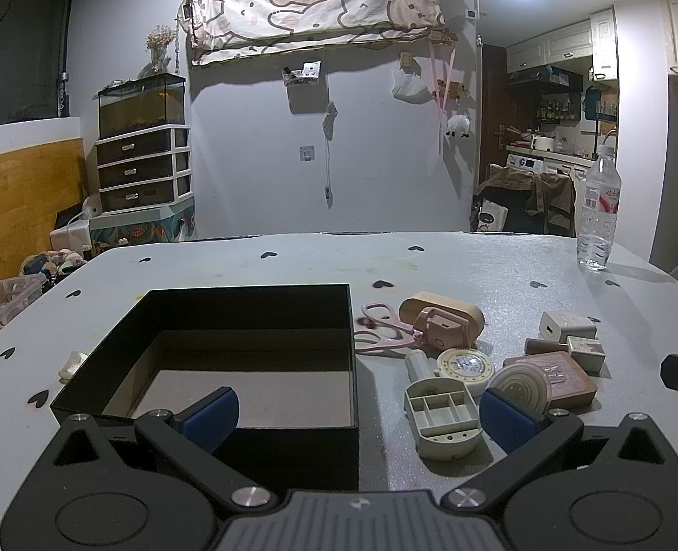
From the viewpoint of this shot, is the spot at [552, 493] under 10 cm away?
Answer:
yes
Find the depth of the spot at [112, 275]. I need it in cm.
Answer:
approx. 57.0 cm
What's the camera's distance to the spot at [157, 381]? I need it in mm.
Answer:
approx. 300 mm
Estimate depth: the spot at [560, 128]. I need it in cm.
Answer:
approx. 276.1 cm
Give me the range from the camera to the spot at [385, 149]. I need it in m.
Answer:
approx. 1.339 m
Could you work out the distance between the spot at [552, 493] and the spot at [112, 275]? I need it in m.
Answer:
approx. 0.688 m
